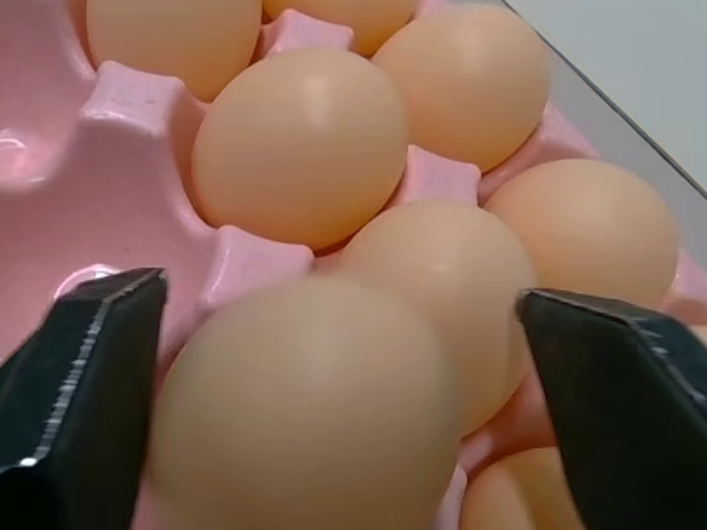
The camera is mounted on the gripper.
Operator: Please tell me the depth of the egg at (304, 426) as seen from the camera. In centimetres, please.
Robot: 7.9 cm
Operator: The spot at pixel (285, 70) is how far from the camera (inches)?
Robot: 5.2 in
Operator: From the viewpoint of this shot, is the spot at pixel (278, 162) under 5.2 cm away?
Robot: no
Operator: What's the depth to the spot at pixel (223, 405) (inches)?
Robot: 3.2 in
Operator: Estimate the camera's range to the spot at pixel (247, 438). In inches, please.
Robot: 3.1 in
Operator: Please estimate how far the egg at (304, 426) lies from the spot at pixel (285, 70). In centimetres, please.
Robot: 7.7 cm
